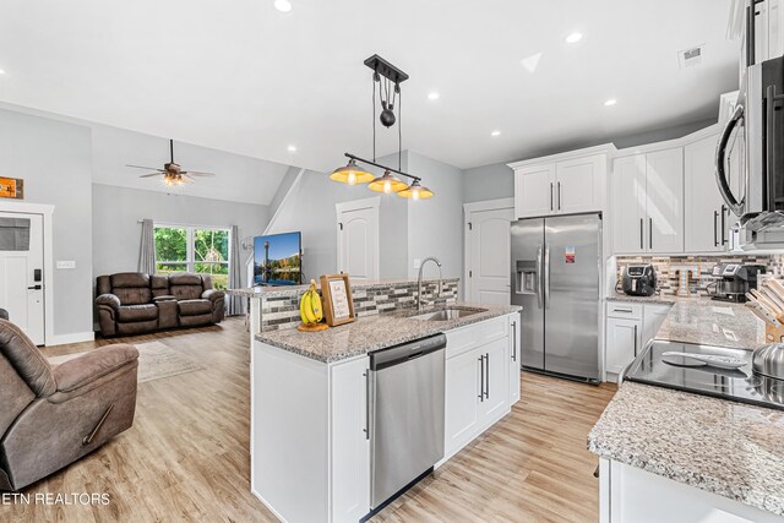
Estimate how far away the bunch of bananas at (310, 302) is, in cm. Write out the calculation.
Opposite edges: (311, 279), (317, 323)
Actual size ≈ 25.7 cm
Size in pixels = √((317 − 311)² + (323 − 279)²) = 44 px
Focal length ≈ 350 px
Distance from the camera = focal length × actual size ÷ size in pixels = 350 × 25.7 ÷ 44 = 204.4 cm
